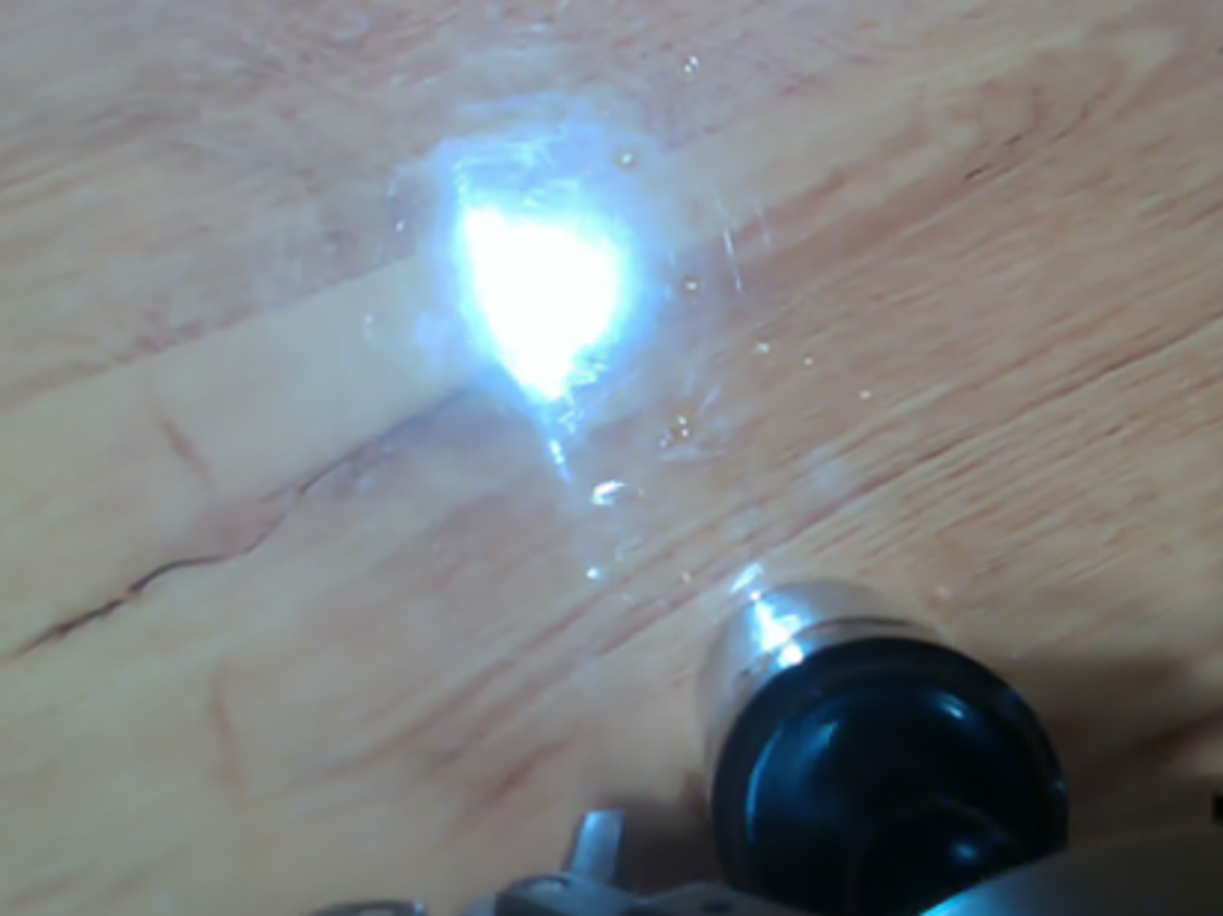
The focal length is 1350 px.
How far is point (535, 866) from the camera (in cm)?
35.5
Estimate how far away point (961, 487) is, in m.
0.354
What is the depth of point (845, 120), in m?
0.350
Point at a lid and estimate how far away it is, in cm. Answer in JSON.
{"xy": [890, 780], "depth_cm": 23.2}
